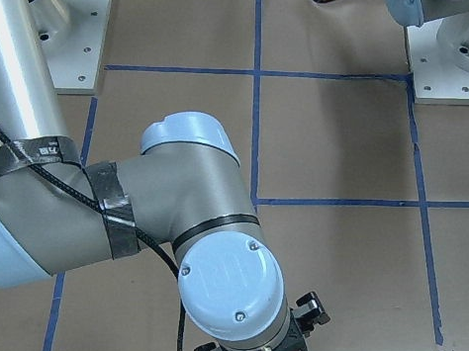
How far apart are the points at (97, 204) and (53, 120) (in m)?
0.08
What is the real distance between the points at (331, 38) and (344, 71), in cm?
7.3
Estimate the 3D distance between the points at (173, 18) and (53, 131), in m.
0.68
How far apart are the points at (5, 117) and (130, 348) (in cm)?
39.9
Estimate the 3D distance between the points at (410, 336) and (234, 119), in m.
0.42
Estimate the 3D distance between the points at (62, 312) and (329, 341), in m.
0.34
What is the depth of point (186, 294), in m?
0.51
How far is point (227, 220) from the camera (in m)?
0.54
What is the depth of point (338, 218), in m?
0.96
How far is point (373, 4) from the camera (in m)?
1.17
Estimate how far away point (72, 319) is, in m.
0.87
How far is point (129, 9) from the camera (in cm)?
115.1
